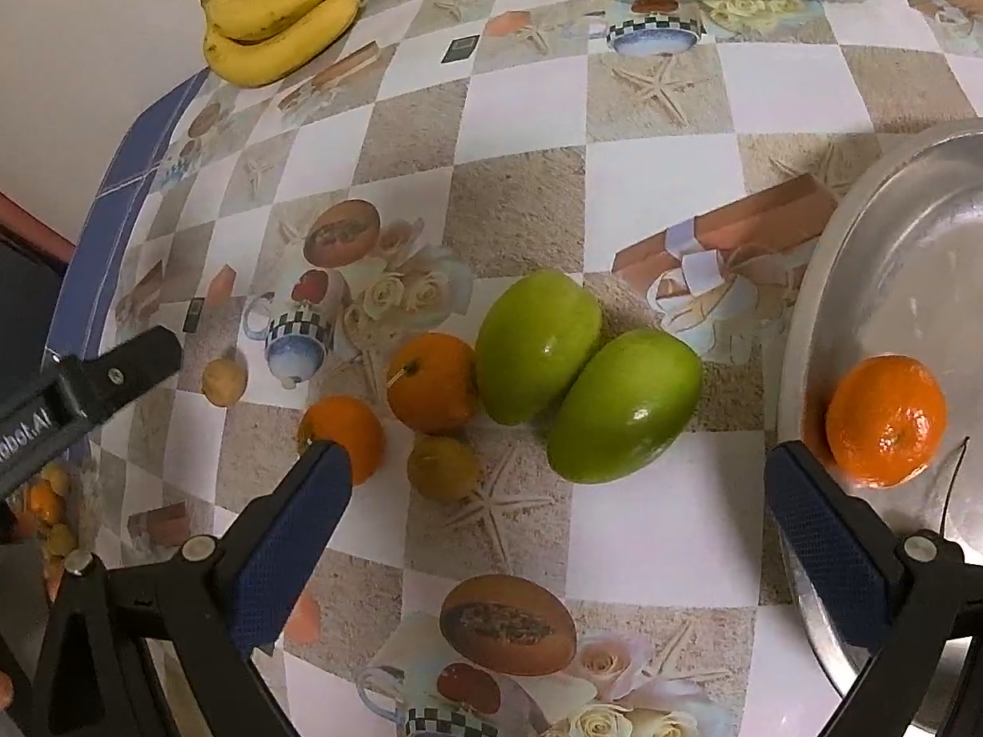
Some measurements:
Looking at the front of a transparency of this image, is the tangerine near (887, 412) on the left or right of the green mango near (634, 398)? Right.
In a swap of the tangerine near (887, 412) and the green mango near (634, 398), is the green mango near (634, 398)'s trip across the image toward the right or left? Right.
